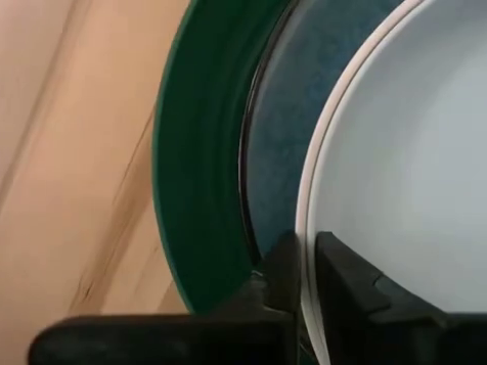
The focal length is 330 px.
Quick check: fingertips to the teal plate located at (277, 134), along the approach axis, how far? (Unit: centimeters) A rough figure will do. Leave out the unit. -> 4
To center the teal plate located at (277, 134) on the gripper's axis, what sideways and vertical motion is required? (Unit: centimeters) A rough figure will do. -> left: 1 / up: 3
